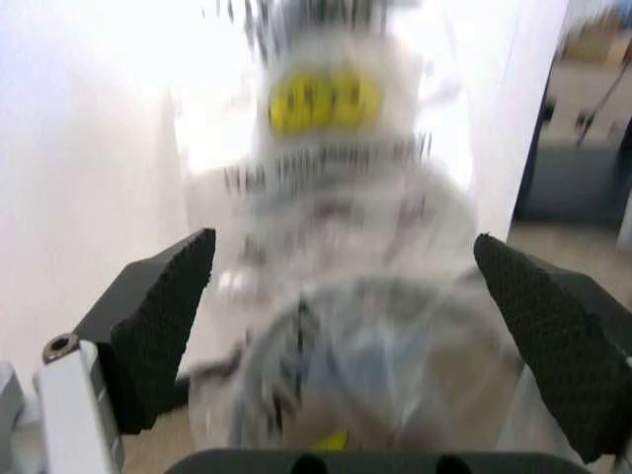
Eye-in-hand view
From point (290, 437), how far is point (97, 240), in cm? No need to be exact.
~32 cm.
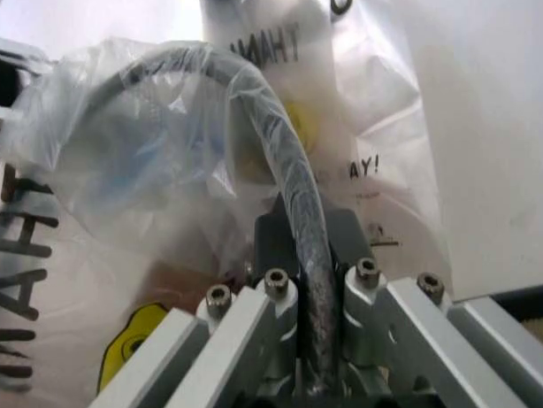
From point (22, 163), how far is point (448, 153), in cm? No need to be exact.
~47 cm.
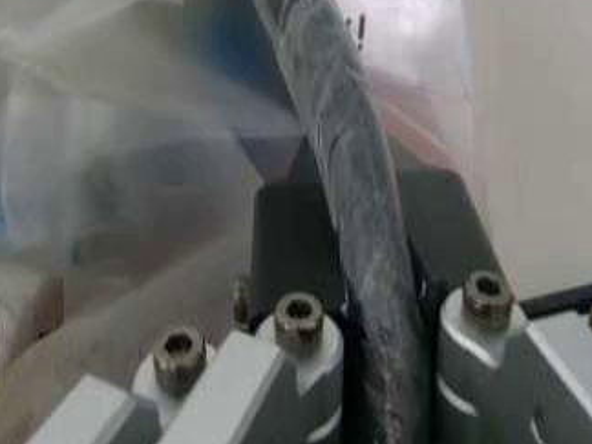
From point (580, 147), how far is point (141, 63), in cm? No need to be exact.
~43 cm.
